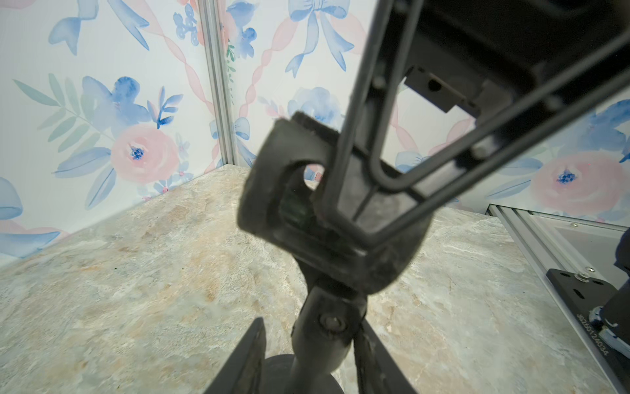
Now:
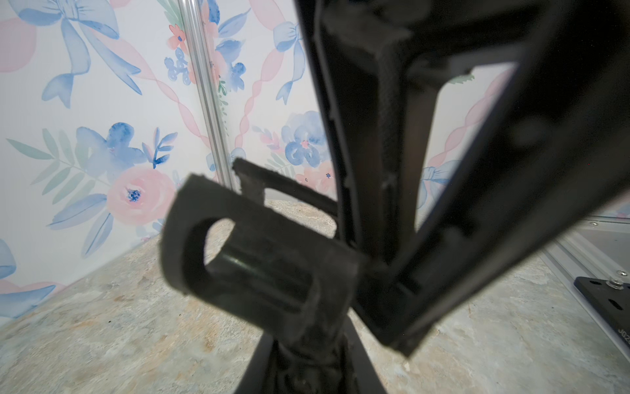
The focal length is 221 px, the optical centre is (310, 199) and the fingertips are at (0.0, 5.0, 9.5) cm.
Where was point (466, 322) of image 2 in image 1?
[446, 298]
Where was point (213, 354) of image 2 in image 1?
[214, 304]
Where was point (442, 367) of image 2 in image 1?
[420, 331]
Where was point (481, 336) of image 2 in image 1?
[457, 310]
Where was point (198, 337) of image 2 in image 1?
[200, 288]
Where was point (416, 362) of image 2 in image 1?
[397, 326]
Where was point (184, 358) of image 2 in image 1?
[187, 305]
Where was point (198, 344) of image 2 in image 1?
[200, 294]
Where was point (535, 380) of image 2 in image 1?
[498, 347]
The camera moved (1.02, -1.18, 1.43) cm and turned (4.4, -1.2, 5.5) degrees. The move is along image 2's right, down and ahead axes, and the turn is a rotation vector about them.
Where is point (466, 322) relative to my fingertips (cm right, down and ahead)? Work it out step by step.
In image 1: (446, 298)
Lens distortion: small
Without the rotation = (446, 298) rotated by (-4.4, 1.2, -5.5) degrees = (468, 306)
Parallax in y = 306 - 322 = -16 px
Pixels from centre = 306 - 199 = 107 px
Depth = (focal length * move down - pixels from centre * move ahead) / parallax = (221 * (-1.18) - 107 * 1.43) / (-16) = (-260.78 - 153.01) / (-16) = -413.79 / (-16) = 25.9 cm
Right of the camera: about 18.4 cm
Down from the camera: about 13.5 cm
Offset = (right, down, depth) - fingertips = (18.4, 13.5, 25.9) - (0.0, 5.0, 9.5) = (18.4, 8.5, 16.4) cm
Would closing now pinch that exact spot? no
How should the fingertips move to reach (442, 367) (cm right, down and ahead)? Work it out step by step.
In image 1: (420, 331)
Lens distortion: small
Without the rotation = (420, 331) rotated by (-4.4, 1.2, -5.5) degrees = (445, 345)
Parallax in y = 345 - 367 = -22 px
Pixels from centre = 345 - 199 = 146 px
Depth = (focal length * move down - pixels from centre * move ahead) / parallax = (221 * (-1.18) - 146 * 1.43) / (-22) = (-260.78 - 208.78) / (-22) = -469.56 / (-22) = 21.3 cm
Right of the camera: about 12.7 cm
Down from the camera: about 15.2 cm
Offset = (right, down, depth) - fingertips = (12.7, 15.2, 21.3) - (0.0, 5.0, 9.5) = (12.7, 10.2, 11.8) cm
Would closing now pinch that exact spot? no
